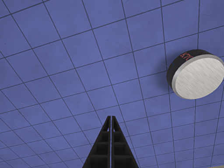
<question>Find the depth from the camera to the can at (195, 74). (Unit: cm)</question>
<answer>21.4cm.</answer>
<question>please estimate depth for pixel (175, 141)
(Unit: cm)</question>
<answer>35.8cm.</answer>
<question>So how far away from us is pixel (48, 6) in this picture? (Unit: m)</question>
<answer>0.194m.</answer>
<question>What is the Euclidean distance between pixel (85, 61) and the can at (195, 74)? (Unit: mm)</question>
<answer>183mm.</answer>
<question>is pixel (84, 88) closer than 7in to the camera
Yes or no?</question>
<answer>No.</answer>
